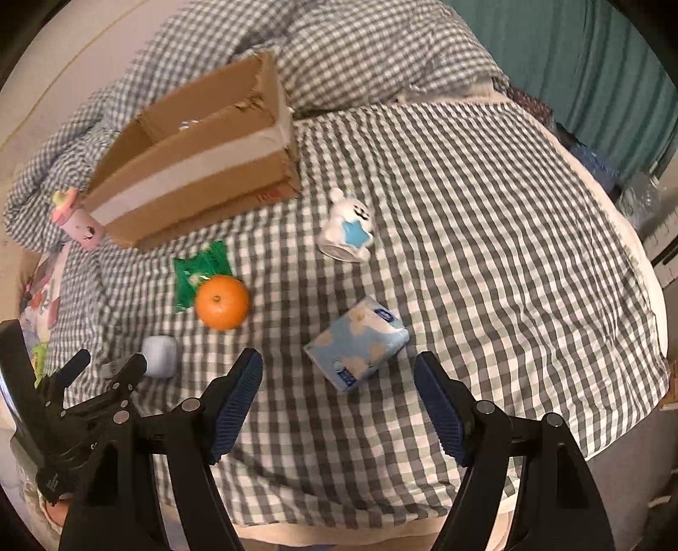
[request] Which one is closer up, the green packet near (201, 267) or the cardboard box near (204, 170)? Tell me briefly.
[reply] It's the cardboard box.
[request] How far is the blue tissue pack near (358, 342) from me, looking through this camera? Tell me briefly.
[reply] Roughly 206 mm from the viewpoint.
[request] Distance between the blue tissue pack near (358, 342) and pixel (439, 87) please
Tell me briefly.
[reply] Close to 475 mm.
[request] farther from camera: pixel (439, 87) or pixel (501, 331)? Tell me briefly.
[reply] That's pixel (439, 87).
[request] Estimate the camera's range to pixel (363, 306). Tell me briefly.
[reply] Somewhere near 223 mm.
